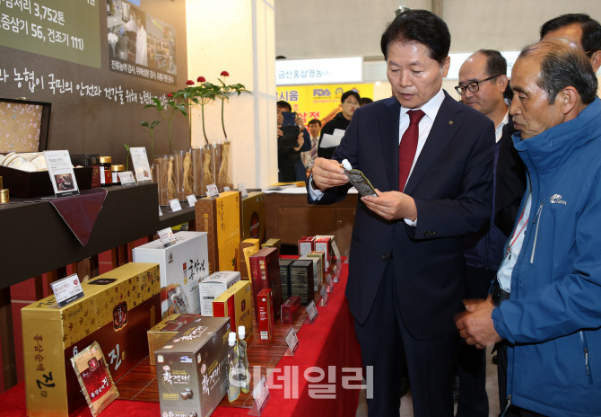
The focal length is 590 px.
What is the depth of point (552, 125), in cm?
138.1
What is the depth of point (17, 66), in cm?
199.2
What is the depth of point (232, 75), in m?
3.366
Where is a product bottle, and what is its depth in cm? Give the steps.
Location: (232, 369)
Endpoints: (232, 332), (232, 402)
Size in the image = 402 - 332 = 70 px
Physical size ≈ 17.4 cm
Depth = focal length × physical size / size in the image = 590 × 17.4 / 70 = 146.7 cm
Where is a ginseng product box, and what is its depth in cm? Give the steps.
Location: (178, 270)
Endpoints: (176, 233), (181, 313)
Size in the image = √((181 - 176)² + (313 - 233)²) = 80 px
Physical size ≈ 25.8 cm
Depth = focal length × physical size / size in the image = 590 × 25.8 / 80 = 190.3 cm
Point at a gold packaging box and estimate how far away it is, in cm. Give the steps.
Location: (221, 229)
Endpoints: (219, 194), (224, 270)
Size in the image = √((224 - 219)² + (270 - 194)²) = 76 px
Physical size ≈ 29.7 cm
Depth = focal length × physical size / size in the image = 590 × 29.7 / 76 = 230.6 cm
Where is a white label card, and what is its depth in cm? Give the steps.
Location: (61, 173)
Endpoints: (53, 151), (69, 195)
Size in the image = √((69 - 53)² + (195 - 151)²) = 47 px
Physical size ≈ 13.4 cm
Depth = focal length × physical size / size in the image = 590 × 13.4 / 47 = 168.2 cm
